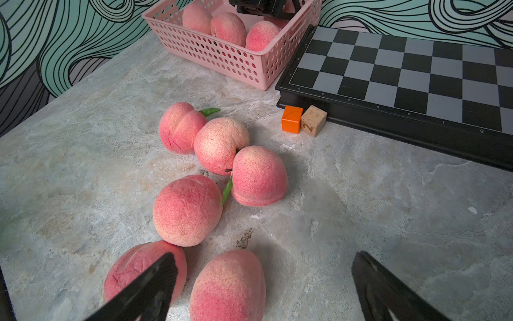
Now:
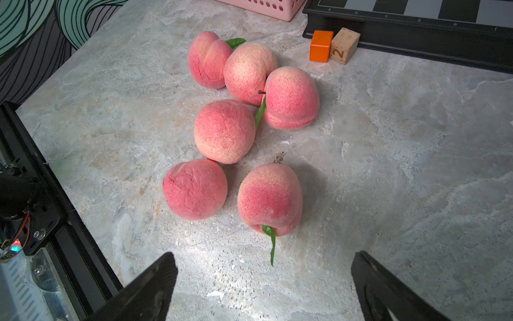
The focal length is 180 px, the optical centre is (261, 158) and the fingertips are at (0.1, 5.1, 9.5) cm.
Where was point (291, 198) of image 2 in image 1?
[246, 306]
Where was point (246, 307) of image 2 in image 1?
out of view
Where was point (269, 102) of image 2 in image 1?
[235, 184]
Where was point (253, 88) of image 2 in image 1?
[221, 163]
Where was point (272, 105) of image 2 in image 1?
[238, 187]
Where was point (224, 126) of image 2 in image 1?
[183, 212]
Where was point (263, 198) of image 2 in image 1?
[213, 309]
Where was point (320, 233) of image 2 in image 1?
out of view
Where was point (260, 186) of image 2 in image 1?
[211, 291]
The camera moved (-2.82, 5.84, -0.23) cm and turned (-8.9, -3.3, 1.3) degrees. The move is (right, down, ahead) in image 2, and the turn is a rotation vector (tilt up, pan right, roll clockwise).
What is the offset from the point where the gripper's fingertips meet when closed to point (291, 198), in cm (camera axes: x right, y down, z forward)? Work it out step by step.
In image 1: (246, 306)
Lens distortion: small, but non-square pixels can throw off triangulation
Depth by eye: about 18.6 cm
Right of the camera: about 3.1 cm
Down from the camera: about 3.8 cm
From the fingertips = (right, down, depth) - fingertips = (3.1, 3.8, 18.6) - (0.1, 5.1, 9.5) = (3.0, -1.3, 9.1) cm
Between the fingers? no
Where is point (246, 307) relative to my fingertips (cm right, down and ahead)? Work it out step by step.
In image 1: out of view, so can't triangulate
Depth by eye: about 21.2 cm
Right of the camera: about -1.8 cm
Down from the camera: about 16.3 cm
From the fingertips = (right, down, depth) - fingertips = (-1.8, 16.3, 21.2) - (0.1, 5.1, 9.5) = (-1.9, 11.2, 11.7) cm
Between the fingers? no
